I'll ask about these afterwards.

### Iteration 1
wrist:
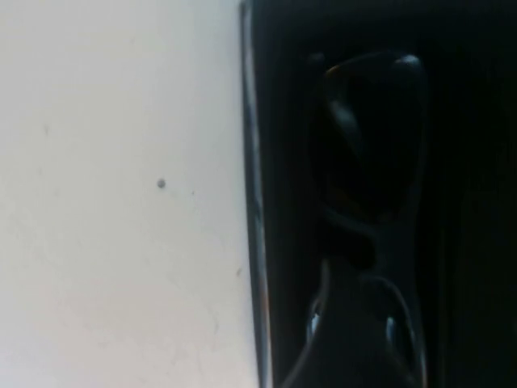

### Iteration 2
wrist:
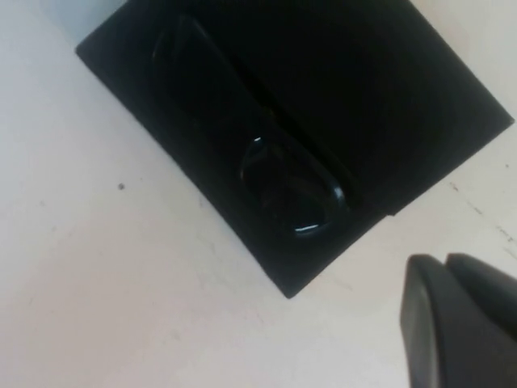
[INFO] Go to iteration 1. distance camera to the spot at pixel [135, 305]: 19.4 centimeters.
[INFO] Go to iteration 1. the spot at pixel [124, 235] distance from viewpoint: 19.1 centimeters.
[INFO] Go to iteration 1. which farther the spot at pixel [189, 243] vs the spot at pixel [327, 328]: The spot at pixel [189, 243].
